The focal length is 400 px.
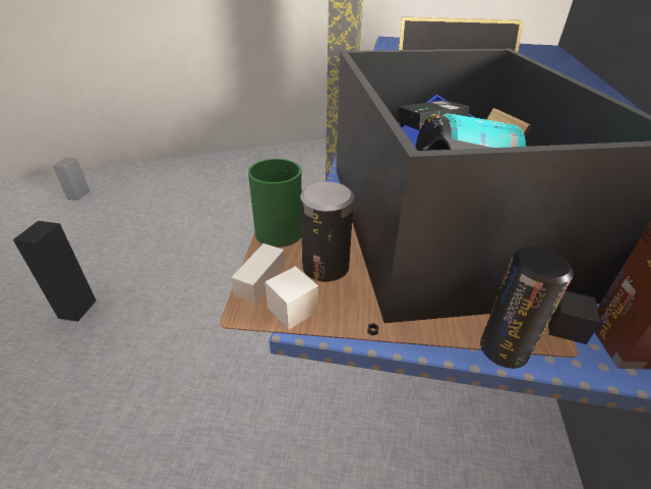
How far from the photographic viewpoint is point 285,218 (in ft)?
1.899

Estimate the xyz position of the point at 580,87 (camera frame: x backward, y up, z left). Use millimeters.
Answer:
(-535, 208, -338)

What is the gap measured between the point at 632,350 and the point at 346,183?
45.0 cm

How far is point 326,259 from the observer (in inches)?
20.42

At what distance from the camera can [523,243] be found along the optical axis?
0.441 metres

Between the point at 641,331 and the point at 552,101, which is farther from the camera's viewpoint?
the point at 552,101

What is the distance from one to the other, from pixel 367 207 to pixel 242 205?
1.918m

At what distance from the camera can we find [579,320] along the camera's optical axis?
455 millimetres

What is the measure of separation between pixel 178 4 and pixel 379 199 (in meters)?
2.474

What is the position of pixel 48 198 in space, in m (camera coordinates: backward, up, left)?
(-2.401, 0.276, 1.650)

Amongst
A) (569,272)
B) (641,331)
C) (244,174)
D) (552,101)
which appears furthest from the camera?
(244,174)

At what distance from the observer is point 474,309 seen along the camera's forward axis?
498mm

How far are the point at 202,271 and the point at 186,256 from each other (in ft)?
0.507

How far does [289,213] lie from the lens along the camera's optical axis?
1.894ft

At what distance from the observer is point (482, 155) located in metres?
0.366

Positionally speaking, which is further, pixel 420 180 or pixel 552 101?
pixel 552 101

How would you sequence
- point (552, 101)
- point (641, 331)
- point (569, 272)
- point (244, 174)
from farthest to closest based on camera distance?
point (244, 174) > point (552, 101) > point (641, 331) > point (569, 272)

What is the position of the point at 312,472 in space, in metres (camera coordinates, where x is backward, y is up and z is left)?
(-1.207, -0.680, 0.038)

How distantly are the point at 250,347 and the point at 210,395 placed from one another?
233 millimetres

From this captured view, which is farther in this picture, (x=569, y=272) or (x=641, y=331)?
(x=641, y=331)

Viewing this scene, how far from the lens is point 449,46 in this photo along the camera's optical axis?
110.8 centimetres

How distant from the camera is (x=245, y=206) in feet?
7.750

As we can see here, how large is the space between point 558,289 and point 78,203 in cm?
260.8
